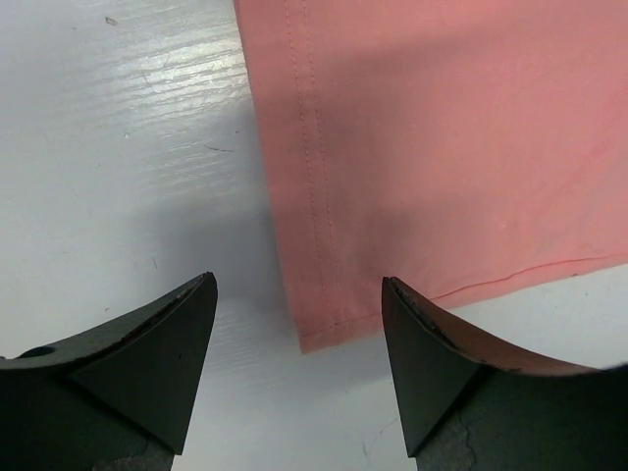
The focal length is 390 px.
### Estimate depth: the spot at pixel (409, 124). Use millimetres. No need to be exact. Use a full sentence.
The spot at pixel (409, 124) appears at a camera distance of 161 mm.

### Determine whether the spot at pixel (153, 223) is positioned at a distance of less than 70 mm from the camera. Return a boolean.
false

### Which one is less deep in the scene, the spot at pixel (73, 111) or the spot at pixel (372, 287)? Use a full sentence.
Of the two, the spot at pixel (73, 111) and the spot at pixel (372, 287), the one nearest the camera is the spot at pixel (73, 111).

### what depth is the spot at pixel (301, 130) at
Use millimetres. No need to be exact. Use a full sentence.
The spot at pixel (301, 130) appears at a camera distance of 155 mm.

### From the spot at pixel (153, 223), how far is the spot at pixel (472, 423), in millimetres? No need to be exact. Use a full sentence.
The distance of the spot at pixel (153, 223) from the spot at pixel (472, 423) is about 137 mm.

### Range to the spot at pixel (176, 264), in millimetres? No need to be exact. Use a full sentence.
From where the picture was taken, the spot at pixel (176, 264) is about 165 mm away.

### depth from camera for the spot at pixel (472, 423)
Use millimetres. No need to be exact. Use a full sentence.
From the lens, the spot at pixel (472, 423) is about 67 mm away.

